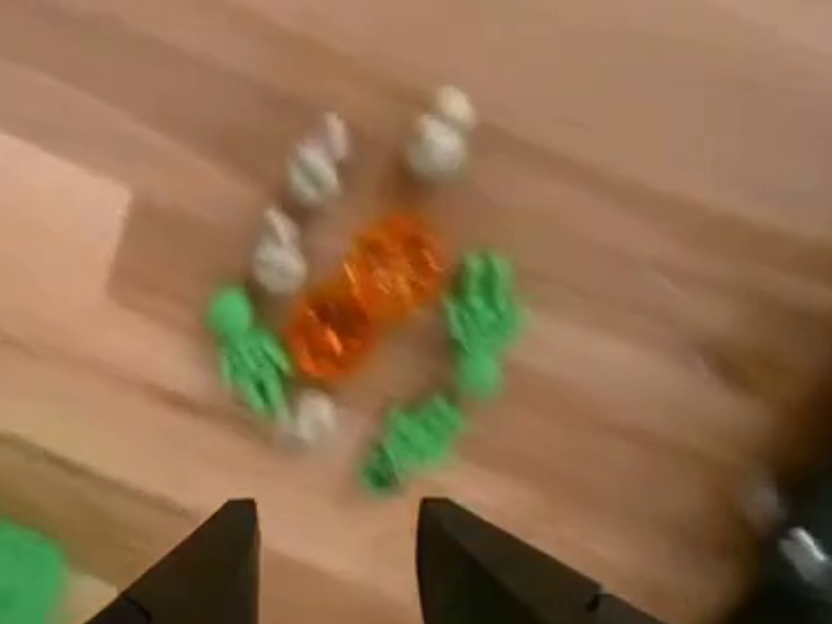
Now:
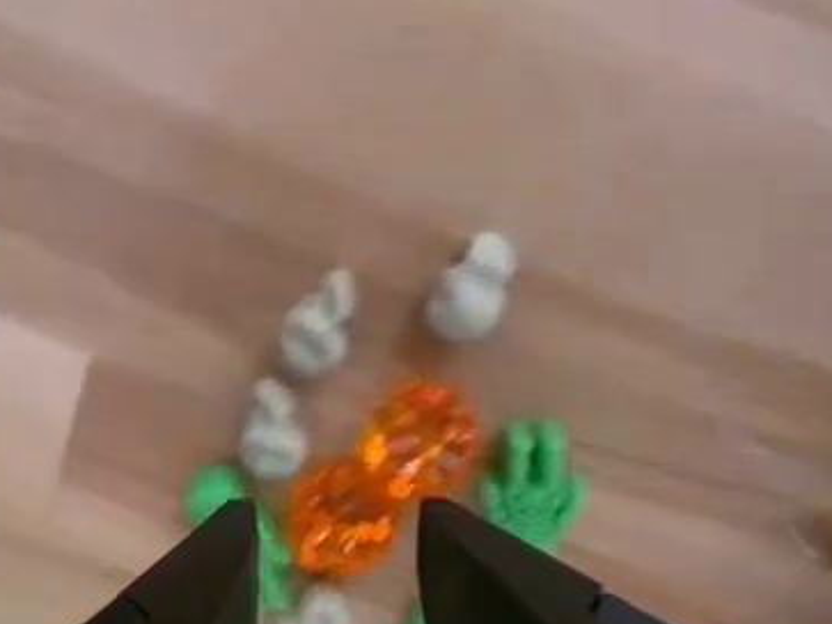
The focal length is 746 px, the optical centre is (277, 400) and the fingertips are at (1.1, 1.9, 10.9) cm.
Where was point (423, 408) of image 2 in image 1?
[400, 239]
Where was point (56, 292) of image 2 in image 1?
[105, 136]
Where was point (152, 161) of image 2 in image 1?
[183, 27]
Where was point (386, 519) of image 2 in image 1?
[367, 330]
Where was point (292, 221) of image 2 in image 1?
[298, 75]
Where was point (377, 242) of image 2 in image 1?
[365, 95]
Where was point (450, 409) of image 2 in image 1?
[421, 239]
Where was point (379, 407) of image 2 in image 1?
[365, 236]
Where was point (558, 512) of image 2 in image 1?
[504, 328]
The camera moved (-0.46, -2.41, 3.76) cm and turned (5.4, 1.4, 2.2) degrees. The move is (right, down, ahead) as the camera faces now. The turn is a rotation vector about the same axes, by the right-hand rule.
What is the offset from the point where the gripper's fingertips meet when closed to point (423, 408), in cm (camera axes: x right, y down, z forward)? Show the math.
Same point in image 1: (400, 239)
Lens distortion: small
With the camera's turn undone = (400, 239) rotated by (-5.4, -1.4, -2.2) degrees = (375, 308)
Shift in y = 308 - 408 = -100 px
Pixels from centre = 308 - 400 = -92 px
Depth = (focal length * move down - pixels from centre * move ahead) / shift = (746 * (-2.41) - (-92) * 3.76) / (-100) = (-1797.86 - (-345.92)) / (-100) = -1451.94 / (-100) = 14.5 cm
Right of the camera = (x - centre x) * depth / focal length = (423 - 277) * 14.5 / 746 = 2.8 cm
Down from the camera = (y - centre y) * depth / focal length = (408 - 400) * 14.5 / 746 = 0.2 cm
Offset = (right, down, depth) - fingertips = (2.8, 0.2, 14.5) - (1.1, 1.9, 10.9) = (1.7, -1.7, 3.6) cm
If I closed now, would that point be between the fingertips? no
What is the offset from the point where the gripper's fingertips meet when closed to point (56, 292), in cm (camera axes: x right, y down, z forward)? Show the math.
Same point in image 1: (105, 136)
Lens distortion: small
With the camera's turn undone = (105, 136) rotated by (-5.4, -1.4, -2.2) degrees = (82, 218)
Shift in y = 218 - 292 = -74 px
Pixels from centre = 218 - 400 = -182 px
Depth = (focal length * move down - pixels from centre * move ahead) / shift = (746 * (-2.41) - (-182) * 3.76) / (-74) = (-1797.86 - (-684.32)) / (-74) = -1113.54 / (-74) = 15.0 cm
Right of the camera = (x - centre x) * depth / focal length = (56 - 277) * 15.0 / 746 = -4.4 cm
Down from the camera = (y - centre y) * depth / focal length = (292 - 400) * 15.0 / 746 = -2.2 cm
Offset = (right, down, depth) - fingertips = (-4.4, -2.2, 15.0) - (1.1, 1.9, 10.9) = (-5.5, -4.1, 4.1) cm
If I closed now, would that point be between the fingertips? no
